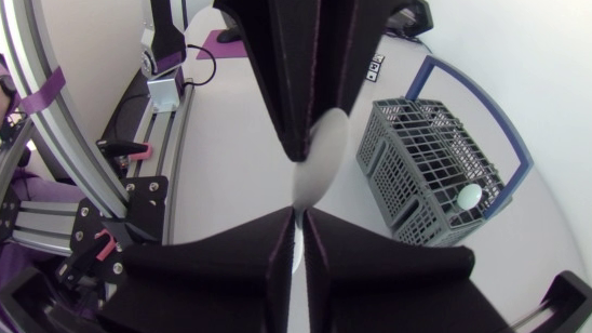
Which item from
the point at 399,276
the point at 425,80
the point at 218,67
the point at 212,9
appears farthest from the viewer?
the point at 212,9

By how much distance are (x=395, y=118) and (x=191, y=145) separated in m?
0.35

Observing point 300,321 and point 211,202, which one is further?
point 211,202

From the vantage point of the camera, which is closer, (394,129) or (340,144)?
(340,144)

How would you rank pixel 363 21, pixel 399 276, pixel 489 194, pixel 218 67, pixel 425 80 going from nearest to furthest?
pixel 399 276
pixel 363 21
pixel 489 194
pixel 425 80
pixel 218 67

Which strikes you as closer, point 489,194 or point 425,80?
point 489,194

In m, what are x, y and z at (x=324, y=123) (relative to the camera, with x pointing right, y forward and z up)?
(0.010, 0.086, 0.015)

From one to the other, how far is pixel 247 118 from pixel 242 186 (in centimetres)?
16.1

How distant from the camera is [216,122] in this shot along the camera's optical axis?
459 millimetres

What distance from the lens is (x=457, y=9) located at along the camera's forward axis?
2.114ft

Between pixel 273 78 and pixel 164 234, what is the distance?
0.28 meters

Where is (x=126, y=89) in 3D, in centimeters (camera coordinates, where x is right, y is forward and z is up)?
(-146.8, 167.7, 63.0)

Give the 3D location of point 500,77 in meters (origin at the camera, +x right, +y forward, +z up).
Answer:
(0.669, 0.553, 0.275)

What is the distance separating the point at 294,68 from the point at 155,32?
37.1cm

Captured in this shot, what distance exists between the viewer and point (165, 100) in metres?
0.41

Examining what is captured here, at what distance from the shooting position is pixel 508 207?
0.38m

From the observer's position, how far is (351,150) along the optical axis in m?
0.44

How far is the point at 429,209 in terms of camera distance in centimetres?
25.1

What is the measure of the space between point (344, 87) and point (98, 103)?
6.586 ft

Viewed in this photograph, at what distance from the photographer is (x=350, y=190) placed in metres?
0.39

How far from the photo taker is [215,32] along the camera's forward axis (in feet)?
2.49

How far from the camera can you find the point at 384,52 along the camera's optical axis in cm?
76.2
